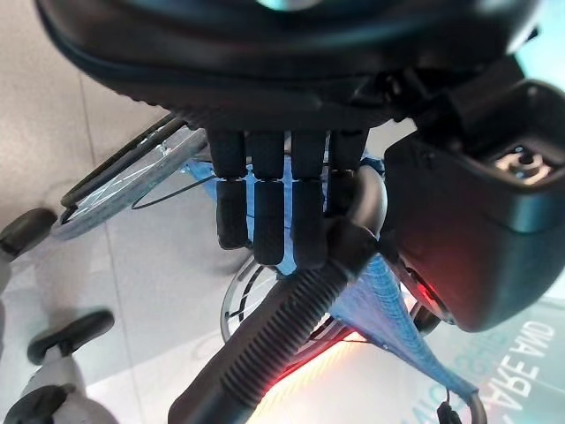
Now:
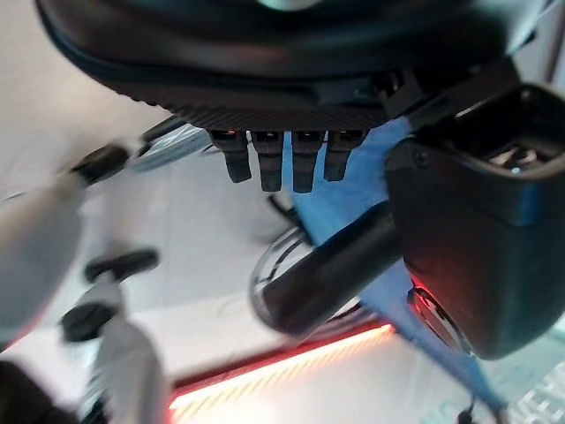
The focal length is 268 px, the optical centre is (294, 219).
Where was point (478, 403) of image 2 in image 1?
[452, 394]
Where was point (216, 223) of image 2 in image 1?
[171, 265]
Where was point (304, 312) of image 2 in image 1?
moved
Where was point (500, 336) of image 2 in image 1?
on the gripper
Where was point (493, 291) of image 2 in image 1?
on the gripper
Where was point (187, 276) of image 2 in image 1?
[149, 328]
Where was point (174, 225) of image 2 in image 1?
[123, 278]
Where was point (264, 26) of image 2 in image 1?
on the gripper
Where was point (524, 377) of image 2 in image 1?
[498, 343]
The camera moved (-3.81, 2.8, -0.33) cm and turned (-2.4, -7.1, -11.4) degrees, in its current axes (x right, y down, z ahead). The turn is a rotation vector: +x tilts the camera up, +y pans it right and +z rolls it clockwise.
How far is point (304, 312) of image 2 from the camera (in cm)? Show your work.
Same point in image 1: it moved, so can't triangulate
Estimated depth ≈ 8.9 cm
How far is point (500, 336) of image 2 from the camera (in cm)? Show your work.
Same point in image 1: it moves with the camera, so can't triangulate
Estimated depth ≈ 6.3 cm
